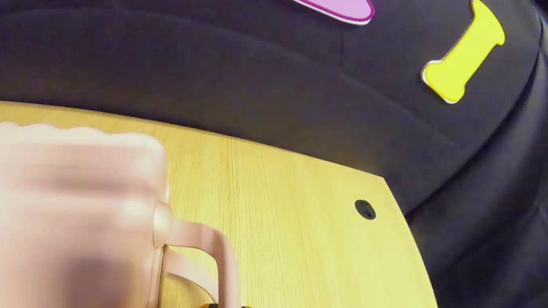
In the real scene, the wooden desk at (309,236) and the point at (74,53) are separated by 51.4 cm, point to point.
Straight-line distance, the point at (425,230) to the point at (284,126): 67.3 cm.
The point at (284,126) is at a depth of 49.1 cm.
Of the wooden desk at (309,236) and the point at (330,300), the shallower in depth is the point at (330,300).
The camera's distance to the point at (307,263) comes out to 35.8 cm.
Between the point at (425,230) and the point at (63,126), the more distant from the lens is the point at (425,230).
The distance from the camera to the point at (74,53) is 28.0 cm.
